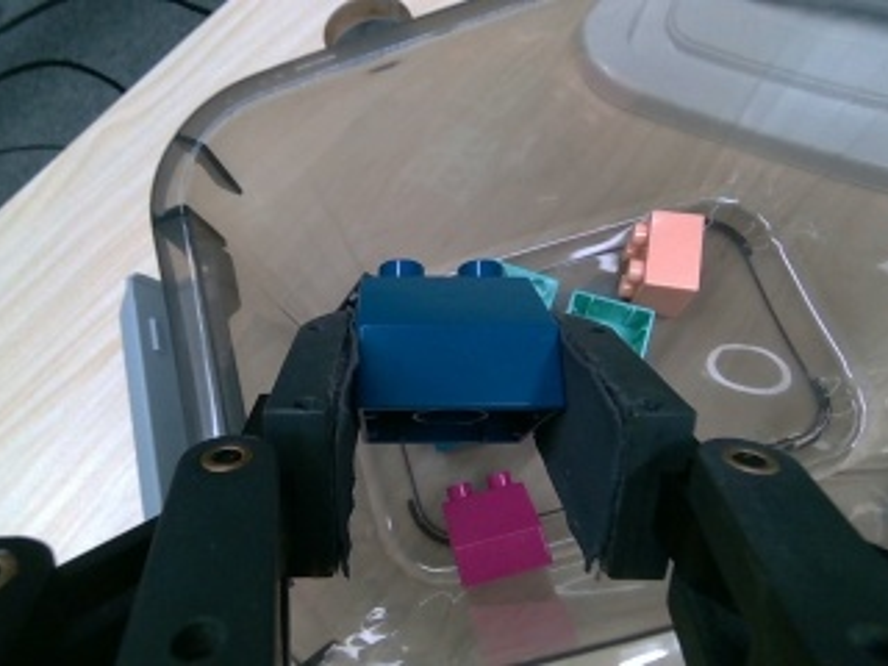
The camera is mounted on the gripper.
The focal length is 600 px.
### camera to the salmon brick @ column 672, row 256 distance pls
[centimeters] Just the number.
23.0

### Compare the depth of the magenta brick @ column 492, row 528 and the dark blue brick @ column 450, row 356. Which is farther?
magenta brick

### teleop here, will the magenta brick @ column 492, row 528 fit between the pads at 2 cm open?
No.

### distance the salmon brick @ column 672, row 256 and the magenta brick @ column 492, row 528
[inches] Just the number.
4.8

